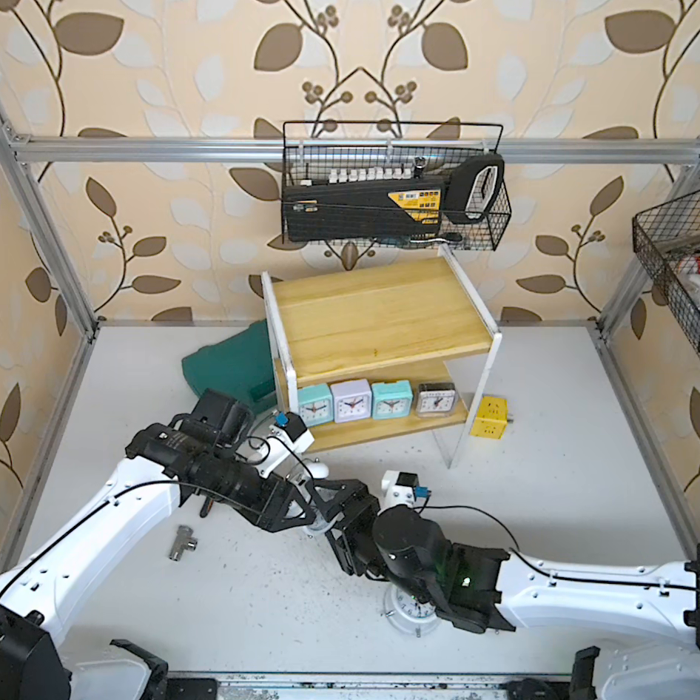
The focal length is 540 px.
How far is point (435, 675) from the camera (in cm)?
78.9
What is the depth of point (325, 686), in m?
0.784
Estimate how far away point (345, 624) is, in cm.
83.4
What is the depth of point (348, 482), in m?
0.714
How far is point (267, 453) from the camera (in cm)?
70.3
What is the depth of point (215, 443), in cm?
62.8
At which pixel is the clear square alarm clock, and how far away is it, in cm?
(439, 398), 84.7 cm
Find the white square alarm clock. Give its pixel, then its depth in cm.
(351, 400), 84.4 cm
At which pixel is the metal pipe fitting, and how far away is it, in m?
(185, 539), 0.898 m
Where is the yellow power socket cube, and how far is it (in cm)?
(491, 419), 100.2 cm
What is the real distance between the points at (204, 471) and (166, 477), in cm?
5.5
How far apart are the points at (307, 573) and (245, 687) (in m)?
0.184
